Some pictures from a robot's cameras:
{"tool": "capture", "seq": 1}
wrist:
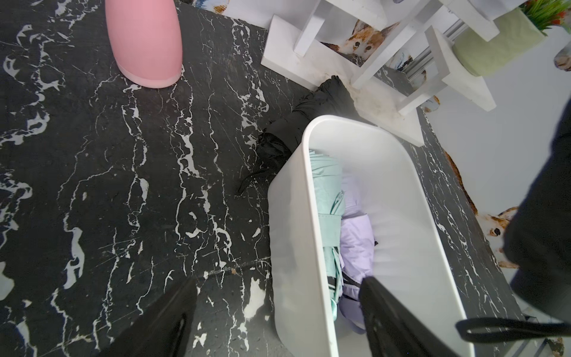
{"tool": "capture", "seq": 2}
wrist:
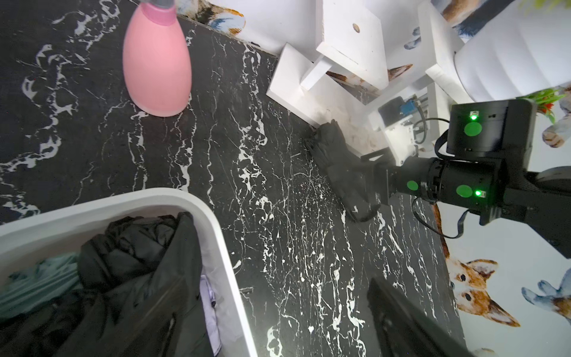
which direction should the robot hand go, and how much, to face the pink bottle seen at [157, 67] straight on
Go 14.0cm left and 8.6cm up.
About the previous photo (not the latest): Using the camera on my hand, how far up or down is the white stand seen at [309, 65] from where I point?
Offset is 9.0cm up.
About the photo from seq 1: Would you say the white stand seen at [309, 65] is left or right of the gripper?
Should be right.
